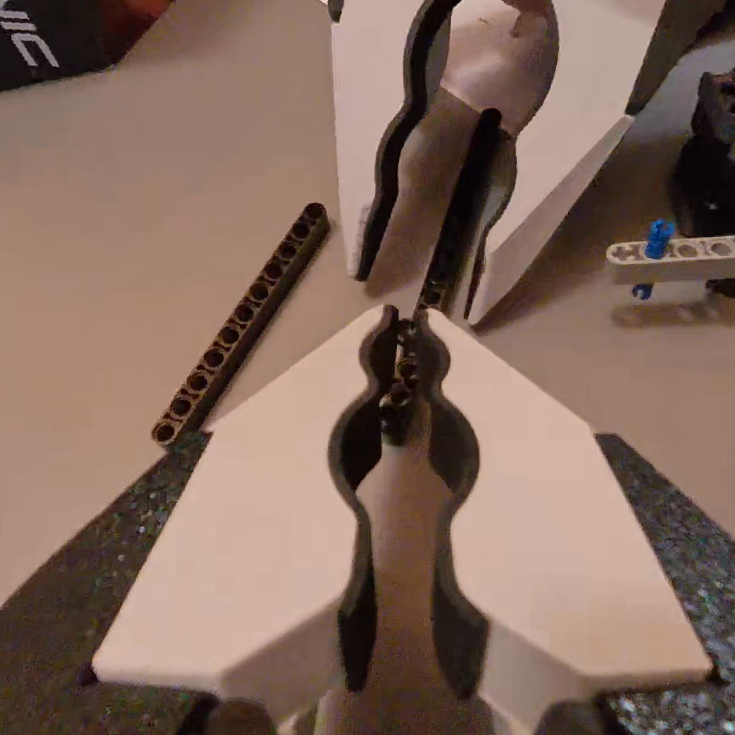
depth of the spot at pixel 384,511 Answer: 16.2 centimetres or so.
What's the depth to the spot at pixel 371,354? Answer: Roughly 11.9 centimetres.
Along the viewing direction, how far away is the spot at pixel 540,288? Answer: Somewhere near 18.6 centimetres.
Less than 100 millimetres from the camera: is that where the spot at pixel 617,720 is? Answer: yes
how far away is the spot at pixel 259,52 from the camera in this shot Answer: 24.5 centimetres, roughly.
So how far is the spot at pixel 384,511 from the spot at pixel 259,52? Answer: I'd say 18.2 centimetres.
